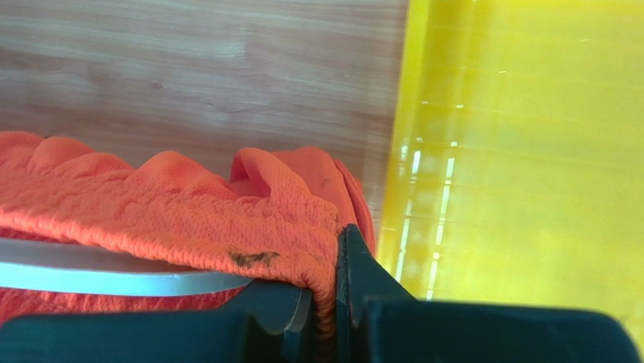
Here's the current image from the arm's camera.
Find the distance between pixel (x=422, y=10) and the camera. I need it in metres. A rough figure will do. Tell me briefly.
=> The distance between the lens and pixel (x=422, y=10) is 0.24 metres.
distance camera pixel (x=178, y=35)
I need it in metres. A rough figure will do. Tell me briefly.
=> Pixel (x=178, y=35) appears at a camera distance of 0.32 metres.
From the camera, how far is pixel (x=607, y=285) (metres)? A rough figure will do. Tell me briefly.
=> In camera coordinates, pixel (x=607, y=285) has a depth of 0.31 metres.
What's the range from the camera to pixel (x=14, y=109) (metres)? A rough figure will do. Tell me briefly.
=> Pixel (x=14, y=109) has a depth from the camera of 0.35 metres.
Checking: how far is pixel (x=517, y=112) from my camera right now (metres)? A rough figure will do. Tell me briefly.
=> The camera sees pixel (x=517, y=112) at a depth of 0.30 metres.
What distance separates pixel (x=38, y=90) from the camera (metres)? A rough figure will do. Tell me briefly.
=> The distance from the camera to pixel (x=38, y=90) is 0.34 metres.
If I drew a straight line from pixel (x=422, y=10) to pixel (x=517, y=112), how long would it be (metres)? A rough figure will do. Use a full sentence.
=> Measured point to point, pixel (x=422, y=10) and pixel (x=517, y=112) are 0.11 metres apart.
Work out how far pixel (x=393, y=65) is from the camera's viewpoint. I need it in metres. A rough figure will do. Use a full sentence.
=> From the look of it, pixel (x=393, y=65) is 0.31 metres from the camera.
